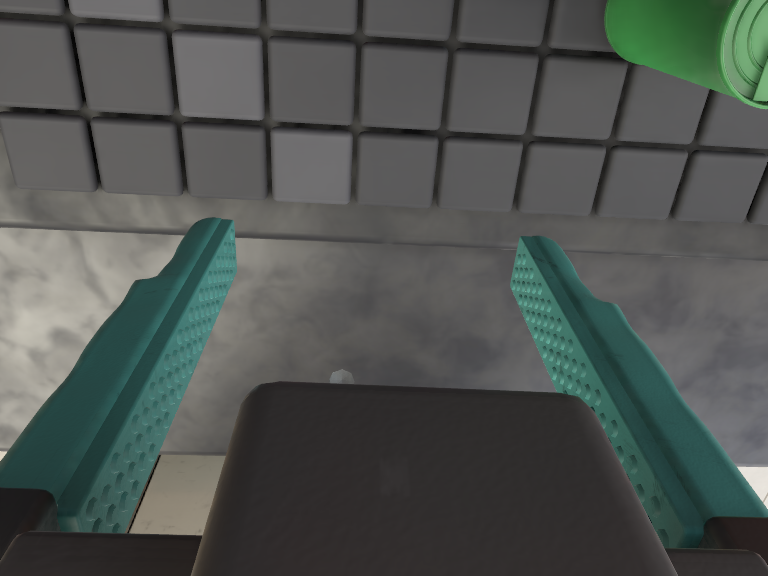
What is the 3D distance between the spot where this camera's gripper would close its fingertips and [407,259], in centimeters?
26.2

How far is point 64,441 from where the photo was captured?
8.4 centimetres

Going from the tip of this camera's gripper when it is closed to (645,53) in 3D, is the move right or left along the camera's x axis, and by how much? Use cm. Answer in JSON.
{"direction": "right", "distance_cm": 13.2}

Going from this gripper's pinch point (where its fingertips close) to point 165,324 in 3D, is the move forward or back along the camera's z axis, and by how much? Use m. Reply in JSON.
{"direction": "back", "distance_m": 0.055}

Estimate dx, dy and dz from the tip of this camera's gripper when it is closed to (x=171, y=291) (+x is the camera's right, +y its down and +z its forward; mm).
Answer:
(-43, 11, -45)

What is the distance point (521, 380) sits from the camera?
1.604 ft

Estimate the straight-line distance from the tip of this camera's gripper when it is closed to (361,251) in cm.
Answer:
25.8

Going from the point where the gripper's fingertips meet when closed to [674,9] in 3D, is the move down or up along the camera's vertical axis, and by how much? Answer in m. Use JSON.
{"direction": "up", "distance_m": 0.110}

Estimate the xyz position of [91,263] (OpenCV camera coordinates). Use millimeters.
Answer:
(-214, -18, 422)

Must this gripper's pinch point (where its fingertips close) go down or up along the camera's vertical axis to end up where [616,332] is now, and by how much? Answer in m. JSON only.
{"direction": "down", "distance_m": 0.019}

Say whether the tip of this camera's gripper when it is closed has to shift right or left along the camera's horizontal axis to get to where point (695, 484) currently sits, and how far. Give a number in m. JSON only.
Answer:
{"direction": "right", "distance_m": 0.048}

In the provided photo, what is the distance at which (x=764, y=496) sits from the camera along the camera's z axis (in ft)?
5.968

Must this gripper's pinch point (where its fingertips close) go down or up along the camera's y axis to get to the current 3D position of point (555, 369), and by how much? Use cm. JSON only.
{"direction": "down", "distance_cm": 2.9}

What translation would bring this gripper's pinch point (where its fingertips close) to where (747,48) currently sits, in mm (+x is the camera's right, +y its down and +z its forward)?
(141, -82, 53)

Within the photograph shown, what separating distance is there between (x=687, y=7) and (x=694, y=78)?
1.18 inches

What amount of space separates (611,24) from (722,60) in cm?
11.1

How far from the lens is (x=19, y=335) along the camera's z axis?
450mm

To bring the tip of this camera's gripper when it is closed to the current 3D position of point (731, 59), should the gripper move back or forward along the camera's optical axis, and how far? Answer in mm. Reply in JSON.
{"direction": "forward", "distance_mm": 55}

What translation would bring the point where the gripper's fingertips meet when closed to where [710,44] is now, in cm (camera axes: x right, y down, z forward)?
(12.9, -8.5, 5.7)
